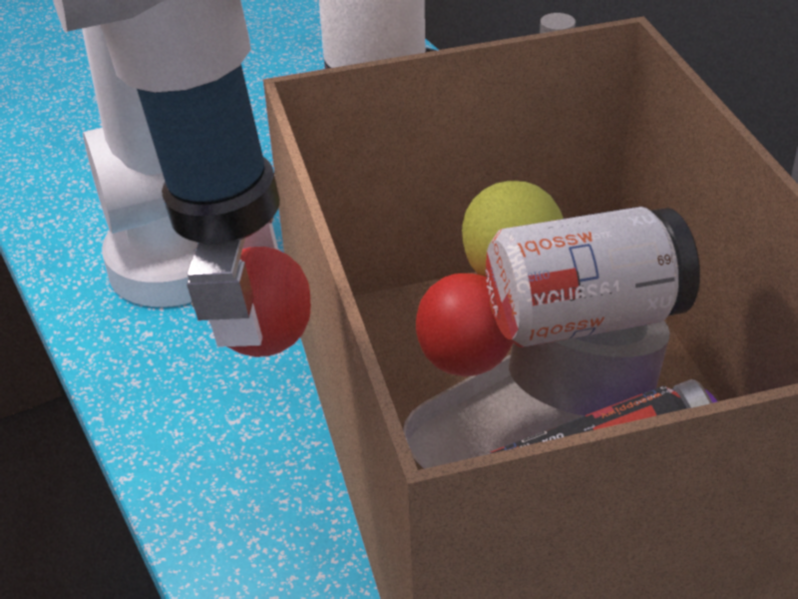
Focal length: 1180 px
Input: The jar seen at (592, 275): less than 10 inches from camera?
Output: No.
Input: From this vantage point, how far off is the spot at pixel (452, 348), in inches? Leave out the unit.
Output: 30.7
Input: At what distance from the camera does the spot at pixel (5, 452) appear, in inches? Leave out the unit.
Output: 83.8
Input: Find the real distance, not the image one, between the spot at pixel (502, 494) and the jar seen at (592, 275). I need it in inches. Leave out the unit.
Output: 7.1
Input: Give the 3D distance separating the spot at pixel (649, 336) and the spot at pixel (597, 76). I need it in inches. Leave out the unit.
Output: 9.1
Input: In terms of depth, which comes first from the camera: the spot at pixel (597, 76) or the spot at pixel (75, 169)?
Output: spot at pixel (597, 76)
